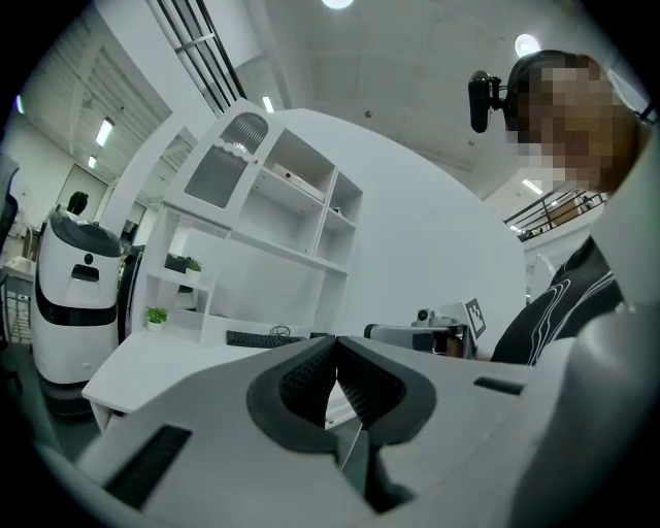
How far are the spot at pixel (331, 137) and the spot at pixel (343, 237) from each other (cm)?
Estimated: 138.1 cm.
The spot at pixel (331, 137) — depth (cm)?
I'd estimate 155.0 cm.
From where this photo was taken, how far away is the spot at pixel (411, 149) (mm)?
About 3945 mm from the camera.
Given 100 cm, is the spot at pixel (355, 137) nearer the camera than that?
Nope.
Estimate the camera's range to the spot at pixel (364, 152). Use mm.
Its depth is about 1485 mm.
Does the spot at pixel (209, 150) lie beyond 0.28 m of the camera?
Yep.
